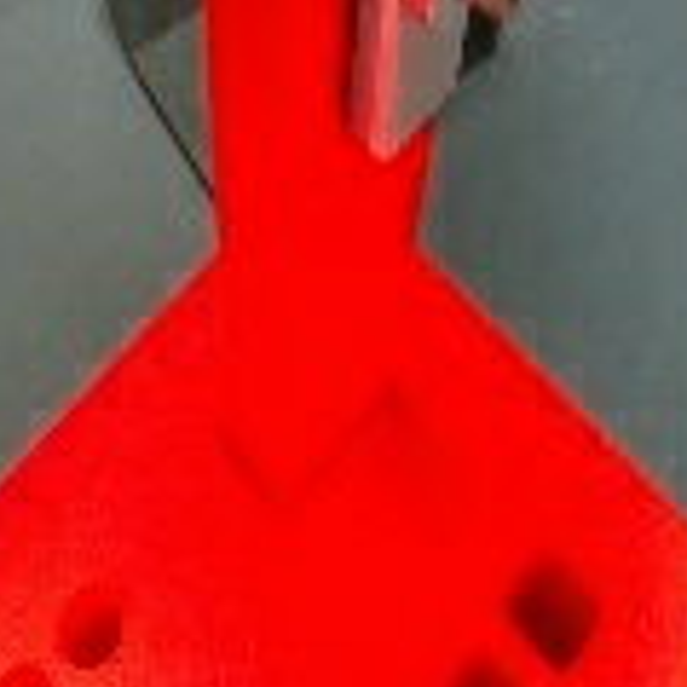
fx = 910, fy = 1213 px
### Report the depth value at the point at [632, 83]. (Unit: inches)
13.5 inches

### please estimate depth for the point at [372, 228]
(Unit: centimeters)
17.6 centimeters

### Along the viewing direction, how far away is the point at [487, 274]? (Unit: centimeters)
30.9 centimeters

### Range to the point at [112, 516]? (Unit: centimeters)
22.0 centimeters

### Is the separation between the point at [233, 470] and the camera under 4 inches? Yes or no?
no

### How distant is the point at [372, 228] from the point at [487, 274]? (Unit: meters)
0.140 meters

